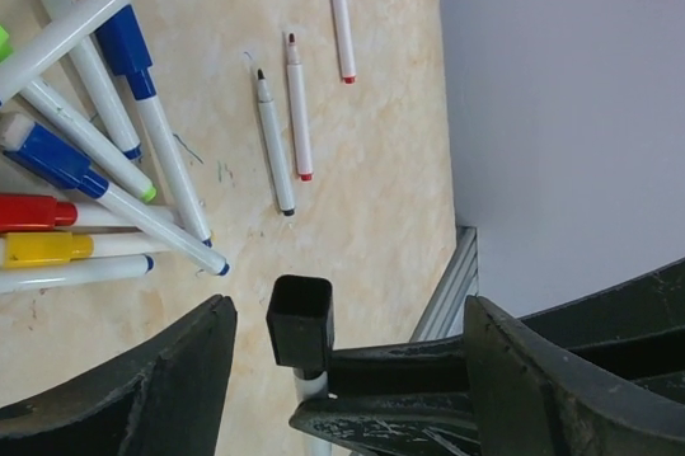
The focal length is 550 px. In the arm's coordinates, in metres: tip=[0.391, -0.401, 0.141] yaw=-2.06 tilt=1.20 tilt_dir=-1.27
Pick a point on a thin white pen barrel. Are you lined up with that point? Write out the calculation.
Thin white pen barrel: at (103, 1)
Where the gripper would land if lowered straight down: (77, 265)
Error right in the picture ≈ 0.001 m
Error up in the picture ≈ 0.091 m
Picture right, in the arm's axes = (cos(yaw), sin(yaw)) = (cos(-2.06), sin(-2.06)) = (-0.470, -0.883)
Picture up, in the arm's axes = (-sin(yaw), cos(yaw)) = (0.883, -0.470)
Move = error right × picture right + error up × picture up = 0.001 × (-0.470, -0.883) + 0.091 × (0.883, -0.470) = (0.080, -0.044) m
Target = tip + move = (0.391, -0.401) + (0.080, -0.044) = (0.471, -0.445) m
Length of the move = √(0.080² + (-0.044)²) = 0.091 m
Lined up (within 0.02 m)? 0.091 ≥ 0.02, so no
